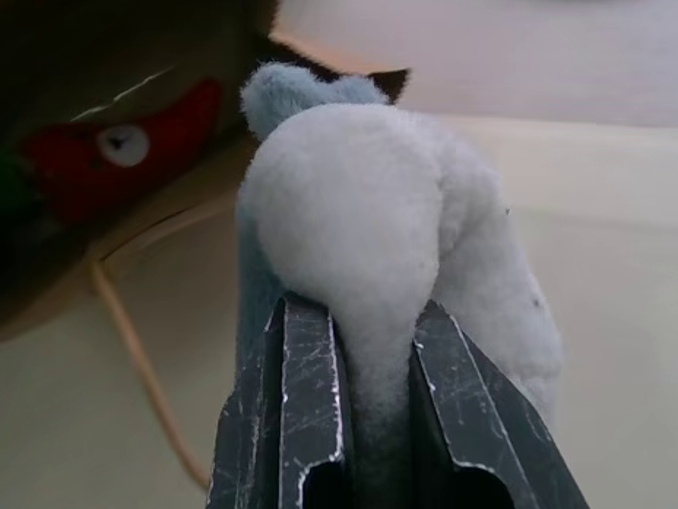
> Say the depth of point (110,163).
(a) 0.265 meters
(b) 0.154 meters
(a)
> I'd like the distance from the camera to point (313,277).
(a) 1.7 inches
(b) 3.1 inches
(b)
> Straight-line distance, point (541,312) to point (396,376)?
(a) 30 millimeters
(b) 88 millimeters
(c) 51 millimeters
(c)
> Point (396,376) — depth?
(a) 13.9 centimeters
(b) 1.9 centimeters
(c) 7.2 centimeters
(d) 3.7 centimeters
(c)
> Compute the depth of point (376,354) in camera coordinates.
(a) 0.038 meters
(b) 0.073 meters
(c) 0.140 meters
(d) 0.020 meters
(b)
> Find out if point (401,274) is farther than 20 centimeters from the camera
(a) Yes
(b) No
(b)
